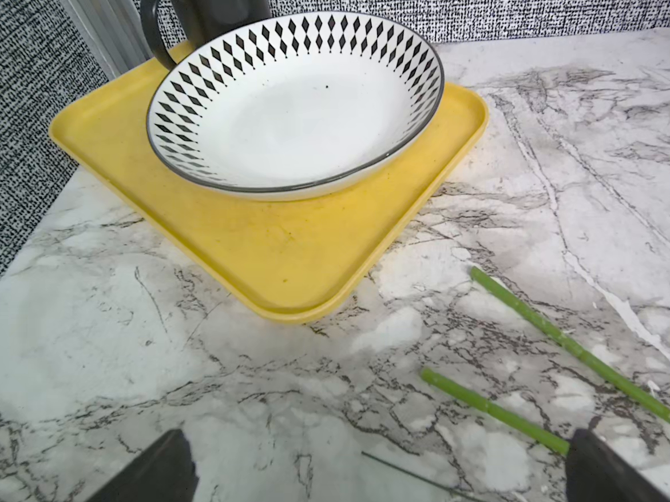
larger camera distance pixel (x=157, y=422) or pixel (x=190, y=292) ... Pixel (x=190, y=292)
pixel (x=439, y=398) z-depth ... 17.1 centimetres
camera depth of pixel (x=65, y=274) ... 24.2 centimetres
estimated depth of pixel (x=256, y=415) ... 18.0 centimetres
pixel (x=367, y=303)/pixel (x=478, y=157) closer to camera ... Pixel (x=367, y=303)
